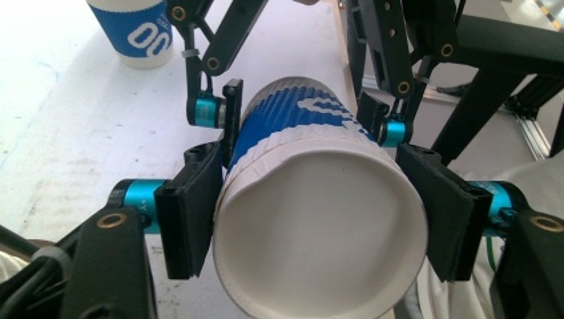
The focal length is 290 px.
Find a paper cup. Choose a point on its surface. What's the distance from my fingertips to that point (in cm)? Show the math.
Where the fingertips would meet: pixel (306, 178), depth ~ 11.4 cm
Paper cup: pixel (319, 234), depth ~ 7.9 cm
Forward = object depth - fingertip depth = 7.9 - 11.4 = -3.5 cm
Right of the fingertips ~ 0.1 cm
Down from the fingertips ~ 1.3 cm
Distance = sqrt(forward**2 + right**2 + down**2) = sqrt((-3.5)**2 + 0.1**2 + 1.3**2) = 3.7 cm
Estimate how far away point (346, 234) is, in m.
0.079
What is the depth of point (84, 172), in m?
0.239
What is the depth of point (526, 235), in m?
0.061
